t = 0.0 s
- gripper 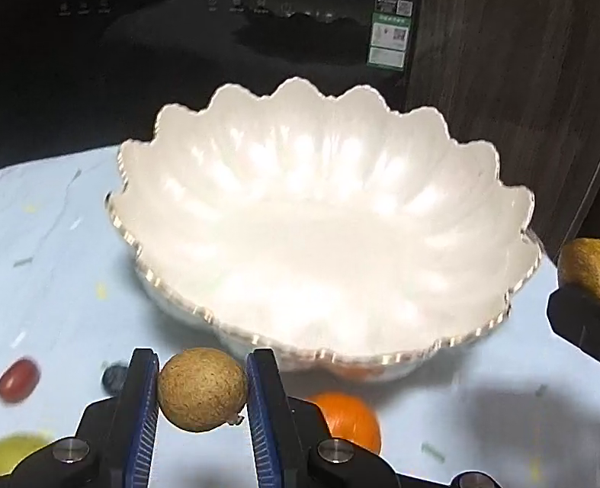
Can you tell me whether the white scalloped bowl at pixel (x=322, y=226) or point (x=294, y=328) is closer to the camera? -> point (x=294, y=328)
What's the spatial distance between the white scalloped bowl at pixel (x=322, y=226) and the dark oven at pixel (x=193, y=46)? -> 11.8 inches
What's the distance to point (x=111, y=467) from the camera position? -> 2.6 inches
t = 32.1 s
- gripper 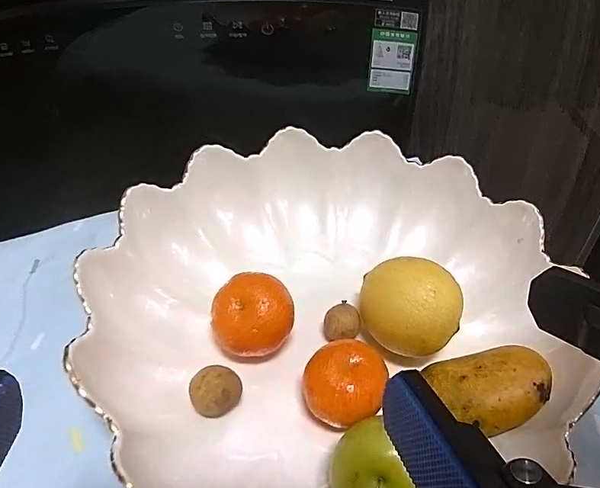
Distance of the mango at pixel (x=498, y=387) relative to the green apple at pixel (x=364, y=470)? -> 3.2 inches
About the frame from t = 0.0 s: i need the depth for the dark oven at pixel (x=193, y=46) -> 20.0 inches
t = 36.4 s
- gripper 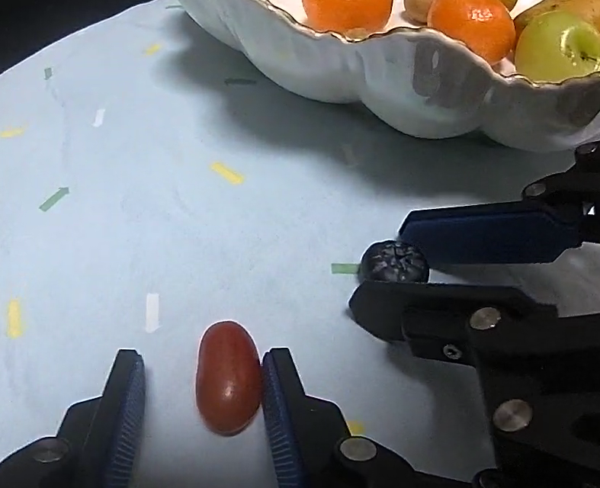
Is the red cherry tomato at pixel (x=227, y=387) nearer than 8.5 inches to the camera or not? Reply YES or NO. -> YES
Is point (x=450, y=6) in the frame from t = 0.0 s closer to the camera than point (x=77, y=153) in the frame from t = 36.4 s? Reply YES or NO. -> NO
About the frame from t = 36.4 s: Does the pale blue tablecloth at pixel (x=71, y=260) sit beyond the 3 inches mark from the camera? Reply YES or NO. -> YES
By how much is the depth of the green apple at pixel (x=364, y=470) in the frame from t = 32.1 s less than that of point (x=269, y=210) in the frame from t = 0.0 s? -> 7.1 inches
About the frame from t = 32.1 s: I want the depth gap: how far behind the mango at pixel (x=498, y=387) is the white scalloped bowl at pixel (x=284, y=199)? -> 4.4 inches
